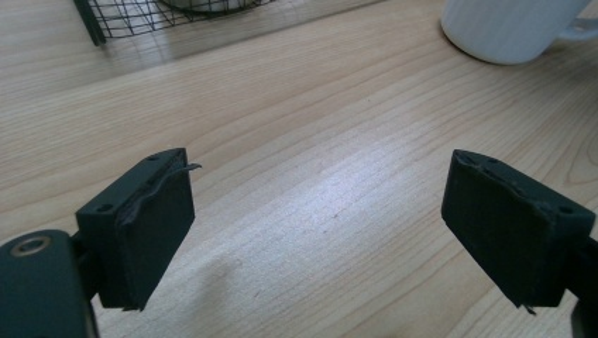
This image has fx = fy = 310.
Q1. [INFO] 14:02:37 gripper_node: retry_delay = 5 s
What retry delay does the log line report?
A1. The log line reports a retry delay of 5 s.

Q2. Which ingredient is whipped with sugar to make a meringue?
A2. Egg whites

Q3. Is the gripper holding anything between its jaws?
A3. No, nothing

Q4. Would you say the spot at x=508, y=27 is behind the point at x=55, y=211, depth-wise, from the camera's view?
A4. Yes.

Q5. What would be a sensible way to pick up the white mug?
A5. Grip it gently by its handle or around its sides, keeping it upright in case there is something in it.

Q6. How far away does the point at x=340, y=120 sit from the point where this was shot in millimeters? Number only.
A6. 183

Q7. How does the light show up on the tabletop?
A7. There is a soft, pale glare reflecting off the middle of the wooden surface.

